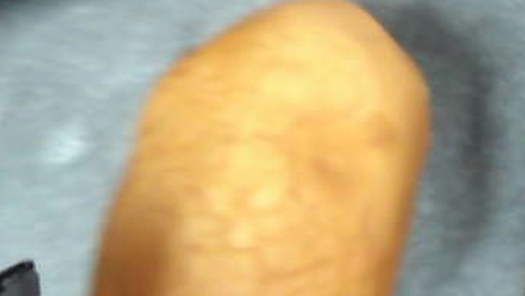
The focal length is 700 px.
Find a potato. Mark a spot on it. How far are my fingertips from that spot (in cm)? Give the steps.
Where the fingertips would meet: pixel (296, 281), depth: about 13.4 cm
Potato: pixel (261, 232), depth: about 11.1 cm
Ahead = object depth - fingertip depth = 11.1 - 13.4 = -2.3 cm
Right of the fingertips: about -0.5 cm
Down from the fingertips: about -1.2 cm
Total distance = sqrt(ahead^2 + right^2 + down^2) = sqrt((-2.3)^2 + (-0.5)^2 + (-1.2)^2) = 2.6 cm
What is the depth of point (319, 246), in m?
0.110
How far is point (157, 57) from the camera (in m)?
0.172
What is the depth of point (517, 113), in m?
0.157
